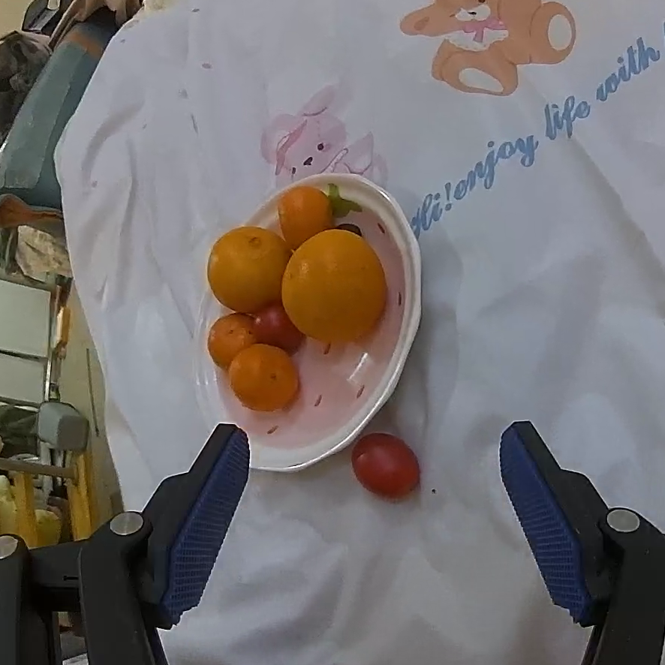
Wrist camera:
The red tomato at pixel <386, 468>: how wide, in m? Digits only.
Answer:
0.04
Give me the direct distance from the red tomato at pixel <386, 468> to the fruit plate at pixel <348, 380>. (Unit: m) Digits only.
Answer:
0.07
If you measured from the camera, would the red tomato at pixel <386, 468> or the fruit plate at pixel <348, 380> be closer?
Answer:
red tomato
